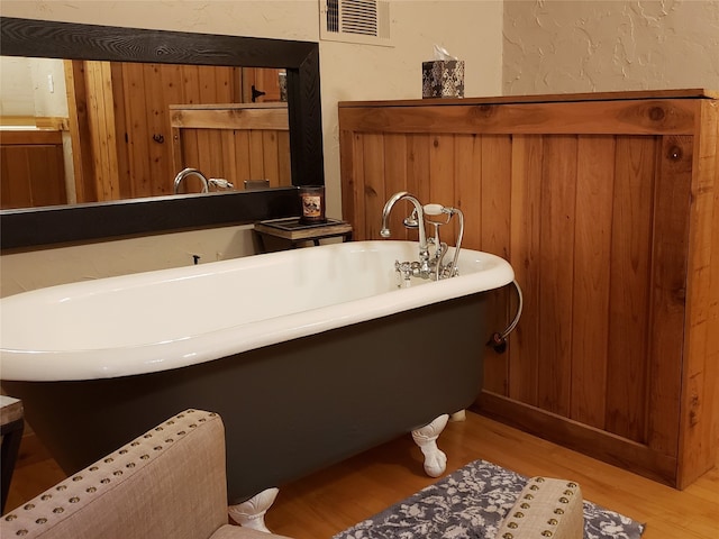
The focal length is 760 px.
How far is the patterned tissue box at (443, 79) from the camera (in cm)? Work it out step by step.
Edge pixels: (422, 79), (464, 79)
True span: about 15.6 cm
Apparent span = 464 - 422 = 42 px
Depth = focal length * true span / apparent span = 760 * 15.6 / 42 = 282.3 cm
